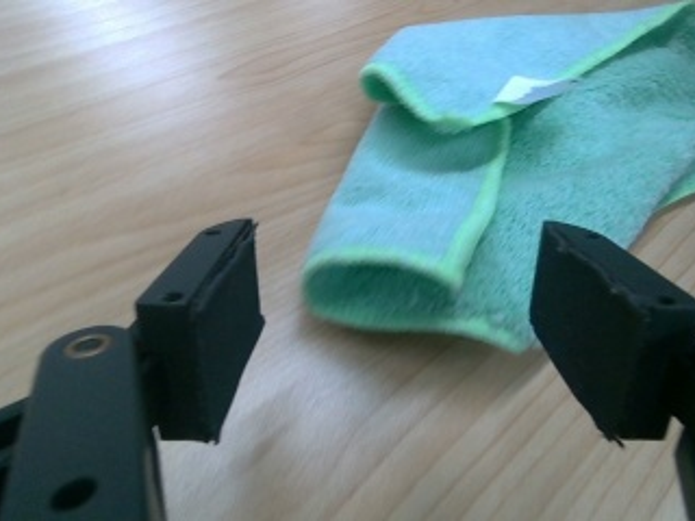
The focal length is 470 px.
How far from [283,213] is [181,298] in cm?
11.0

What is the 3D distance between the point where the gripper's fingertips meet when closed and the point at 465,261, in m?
0.023

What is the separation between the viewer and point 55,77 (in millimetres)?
212

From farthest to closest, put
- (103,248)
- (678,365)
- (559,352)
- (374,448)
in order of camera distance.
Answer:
1. (103,248)
2. (374,448)
3. (559,352)
4. (678,365)

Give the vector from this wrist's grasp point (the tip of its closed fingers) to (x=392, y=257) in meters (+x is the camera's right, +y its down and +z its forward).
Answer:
(-0.003, -0.003, 0.011)

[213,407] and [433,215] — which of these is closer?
[213,407]

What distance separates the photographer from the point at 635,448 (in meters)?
0.145

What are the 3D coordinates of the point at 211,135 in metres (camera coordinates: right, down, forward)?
(-0.057, -0.053, 0.201)

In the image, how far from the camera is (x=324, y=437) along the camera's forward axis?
139 mm

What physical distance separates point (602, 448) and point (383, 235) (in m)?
0.097

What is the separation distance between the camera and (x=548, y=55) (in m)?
0.208

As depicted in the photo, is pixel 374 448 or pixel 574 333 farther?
pixel 374 448

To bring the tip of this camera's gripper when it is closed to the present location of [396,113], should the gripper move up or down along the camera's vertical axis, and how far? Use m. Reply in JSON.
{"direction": "up", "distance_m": 0.061}

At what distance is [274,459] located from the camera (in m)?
0.135

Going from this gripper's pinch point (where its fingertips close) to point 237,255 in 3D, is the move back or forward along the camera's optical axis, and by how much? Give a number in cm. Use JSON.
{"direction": "back", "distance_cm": 2.0}

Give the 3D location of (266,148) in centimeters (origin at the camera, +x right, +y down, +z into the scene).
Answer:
(-3.4, -4.7, 19.9)

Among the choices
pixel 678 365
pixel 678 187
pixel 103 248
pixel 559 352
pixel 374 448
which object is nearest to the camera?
pixel 678 365

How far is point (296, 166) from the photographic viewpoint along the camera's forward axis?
196 mm

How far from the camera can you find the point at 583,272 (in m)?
0.083

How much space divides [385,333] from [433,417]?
0.102ft

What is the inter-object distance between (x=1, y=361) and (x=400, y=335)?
122 mm

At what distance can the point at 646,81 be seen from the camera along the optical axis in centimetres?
21.8

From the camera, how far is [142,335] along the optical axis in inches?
2.92

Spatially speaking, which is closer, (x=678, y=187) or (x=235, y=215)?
(x=235, y=215)

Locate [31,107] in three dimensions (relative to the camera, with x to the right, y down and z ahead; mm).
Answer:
(-131, -64, 200)

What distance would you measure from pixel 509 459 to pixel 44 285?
15.8 cm

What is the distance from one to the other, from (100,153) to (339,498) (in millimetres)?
157
